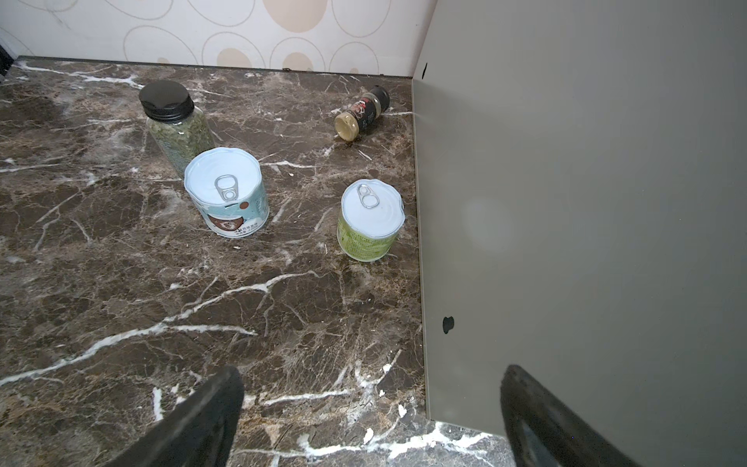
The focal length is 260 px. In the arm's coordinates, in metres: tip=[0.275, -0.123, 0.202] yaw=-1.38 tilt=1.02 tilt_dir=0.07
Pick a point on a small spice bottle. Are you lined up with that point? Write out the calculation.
Small spice bottle: pixel (177, 122)
Spot straight below the gripper: (330, 396)
Offset right in the image ≈ -0.173 m
Offset up in the image ≈ 0.223 m
Image right, in the arm's axes = (cos(yaw), sin(yaw)) = (cos(-1.38), sin(-1.38)) = (0.190, -0.982)
Image up, in the arm's axes = (-sin(yaw), cos(yaw)) = (0.982, 0.190)
Move = offset right × image right + offset up × image up = -0.173 × (0.190, -0.982) + 0.223 × (0.982, 0.190) = (0.186, 0.212) m
Target = tip + move = (0.275, -0.123) + (0.186, 0.212) = (0.461, 0.089) m
Distance to move = √(0.186² + 0.212²) = 0.282 m
Lined up (within 0.02 m)? 0.282 ≥ 0.02, so no
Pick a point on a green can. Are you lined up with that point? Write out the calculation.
Green can: pixel (372, 213)
Spot straight below the gripper: (330, 396)
Offset right in the image ≈ 0.031 m
Offset up in the image ≈ 0.165 m
Image right, in the arm's axes = (cos(yaw), sin(yaw)) = (cos(-1.38), sin(-1.38)) = (0.190, -0.982)
Image up, in the arm's axes = (-sin(yaw), cos(yaw)) = (0.982, 0.190)
Move = offset right × image right + offset up × image up = 0.031 × (0.190, -0.982) + 0.165 × (0.982, 0.190) = (0.168, 0.001) m
Target = tip + move = (0.275, -0.123) + (0.168, 0.001) = (0.443, -0.122) m
Distance to move = √(0.168² + 0.001²) = 0.168 m
Lined up (within 0.02 m)? 0.168 ≥ 0.02, so no
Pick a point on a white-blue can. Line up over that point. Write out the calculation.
White-blue can: pixel (224, 185)
Spot straight below the gripper: (330, 396)
Offset right in the image ≈ -0.126 m
Offset up in the image ≈ 0.179 m
Image right, in the arm's axes = (cos(yaw), sin(yaw)) = (cos(-1.38), sin(-1.38)) = (0.190, -0.982)
Image up, in the arm's axes = (-sin(yaw), cos(yaw)) = (0.982, 0.190)
Move = offset right × image right + offset up × image up = -0.126 × (0.190, -0.982) + 0.179 × (0.982, 0.190) = (0.152, 0.158) m
Target = tip + move = (0.275, -0.123) + (0.152, 0.158) = (0.427, 0.035) m
Distance to move = √(0.152² + 0.158²) = 0.219 m
Already lined up (within 0.02 m)? 0.219 ≥ 0.02, so no
